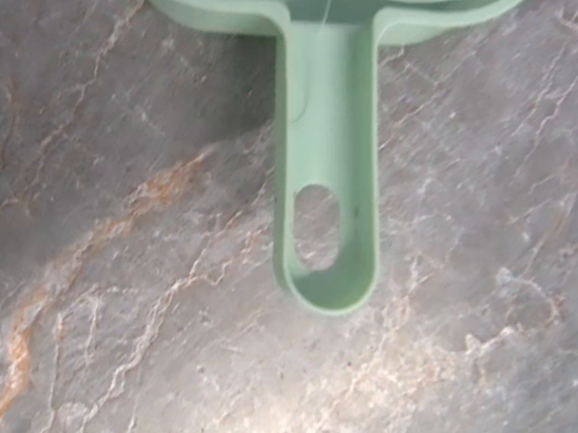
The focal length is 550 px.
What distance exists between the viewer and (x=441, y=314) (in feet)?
0.72

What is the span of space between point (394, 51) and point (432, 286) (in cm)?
7.9

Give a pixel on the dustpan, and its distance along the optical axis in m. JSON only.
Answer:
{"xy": [328, 145], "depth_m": 0.170}

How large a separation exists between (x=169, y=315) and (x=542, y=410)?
14.0 cm

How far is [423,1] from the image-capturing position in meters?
0.17

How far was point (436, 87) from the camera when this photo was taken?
0.699 ft

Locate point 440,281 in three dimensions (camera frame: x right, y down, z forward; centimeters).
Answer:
(5.0, 2.2, 21.8)

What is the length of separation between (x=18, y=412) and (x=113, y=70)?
0.12 metres

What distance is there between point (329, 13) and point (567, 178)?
4.15 inches

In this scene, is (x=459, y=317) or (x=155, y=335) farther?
(x=459, y=317)

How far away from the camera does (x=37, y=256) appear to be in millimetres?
177

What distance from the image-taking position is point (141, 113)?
18.4 cm

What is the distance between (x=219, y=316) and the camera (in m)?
0.20

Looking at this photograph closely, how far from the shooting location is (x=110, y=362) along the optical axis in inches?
7.36

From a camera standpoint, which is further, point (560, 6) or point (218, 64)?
point (560, 6)

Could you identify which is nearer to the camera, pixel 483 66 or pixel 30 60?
pixel 30 60

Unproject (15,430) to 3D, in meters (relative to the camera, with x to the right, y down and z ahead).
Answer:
(-0.096, 0.072, 0.179)

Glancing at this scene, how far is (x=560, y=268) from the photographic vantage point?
230 mm
